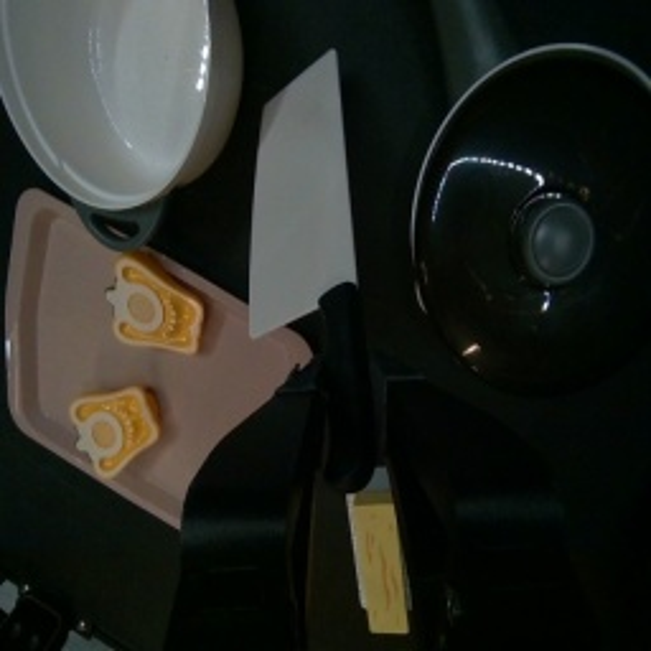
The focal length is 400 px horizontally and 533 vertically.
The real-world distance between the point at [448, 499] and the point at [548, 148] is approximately 191 mm.
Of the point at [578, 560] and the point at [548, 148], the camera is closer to the point at [548, 148].
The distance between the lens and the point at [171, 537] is 338 mm.
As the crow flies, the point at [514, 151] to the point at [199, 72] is 193 mm.
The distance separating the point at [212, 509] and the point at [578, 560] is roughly 283 mm.
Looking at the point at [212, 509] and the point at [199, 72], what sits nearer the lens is the point at [212, 509].
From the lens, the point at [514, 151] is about 213 mm away.
